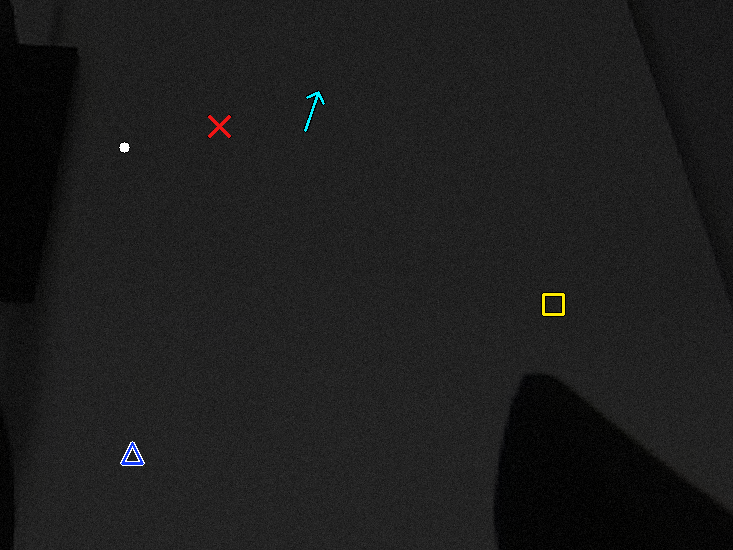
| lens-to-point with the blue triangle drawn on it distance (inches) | 14.4 |
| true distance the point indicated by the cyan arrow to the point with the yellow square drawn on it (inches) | 6.3 |
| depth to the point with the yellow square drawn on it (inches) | 17.2 |
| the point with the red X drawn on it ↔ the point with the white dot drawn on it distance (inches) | 1.9 |
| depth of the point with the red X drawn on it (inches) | 18.6 |
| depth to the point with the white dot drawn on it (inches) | 17.9 |
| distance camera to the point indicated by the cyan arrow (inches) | 19.5 |
